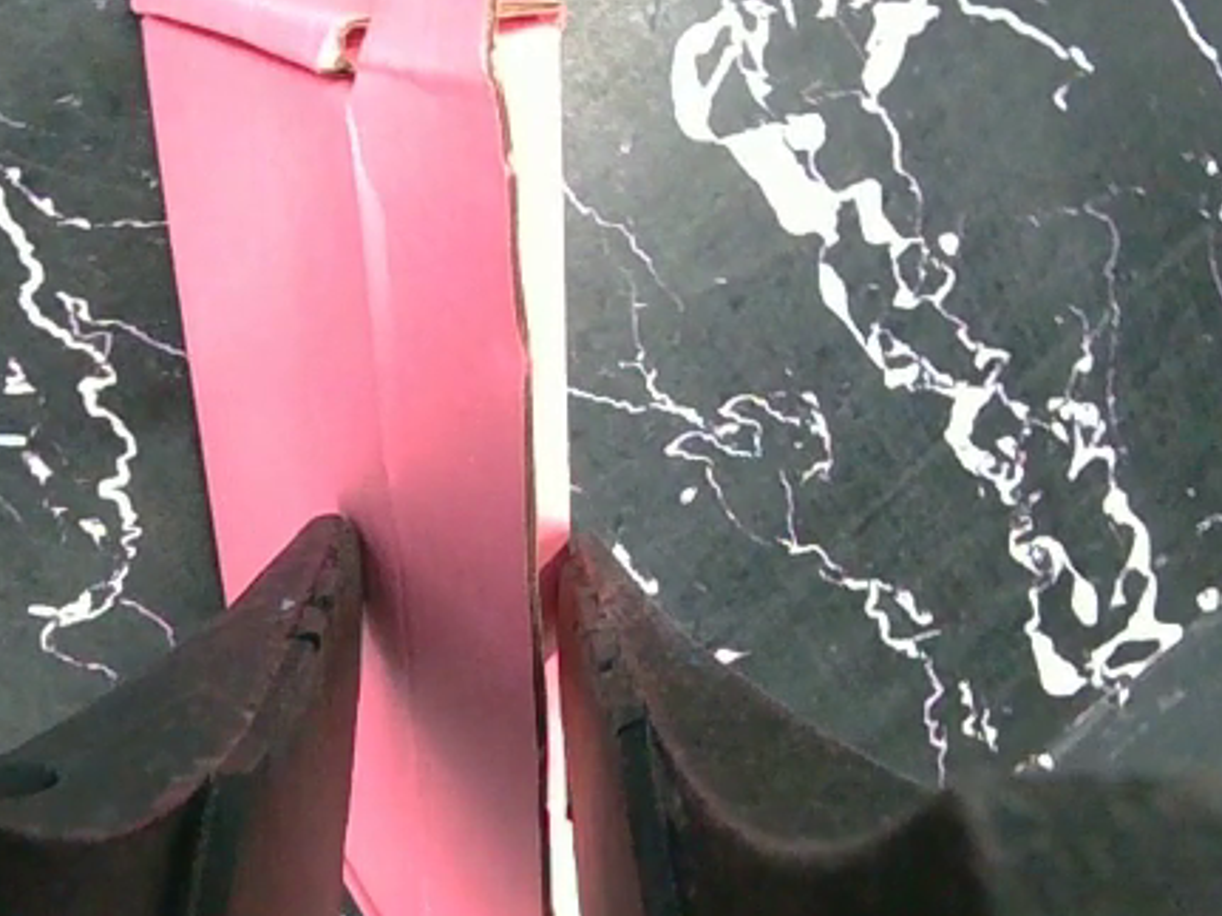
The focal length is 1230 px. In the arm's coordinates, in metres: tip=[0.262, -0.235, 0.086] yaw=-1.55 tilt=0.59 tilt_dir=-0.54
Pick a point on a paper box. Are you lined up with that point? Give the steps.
Paper box: pixel (352, 89)
Going straight down, the gripper lands at: (457, 531)
Error right in the image: about -0.014 m
Error up in the image: about 0.055 m
Image right, in the arm's axes = (cos(yaw), sin(yaw)) = (cos(-1.55), sin(-1.55)) = (0.021, -1.000)
Image up, in the arm's axes = (-sin(yaw), cos(yaw)) = (1.000, 0.021)
Move = error right * image right + error up * image up = -0.014 * (0.021, -1.000) + 0.055 * (1.000, 0.021) = (0.055, 0.015) m
Goal = tip + move = (0.262, -0.235) + (0.055, 0.015) = (0.317, -0.220) m
Distance to move = sqrt(0.055^2 + 0.015^2) = 0.057 m
Lined up (within 0.02 m)? 0.057 >= 0.02, so no
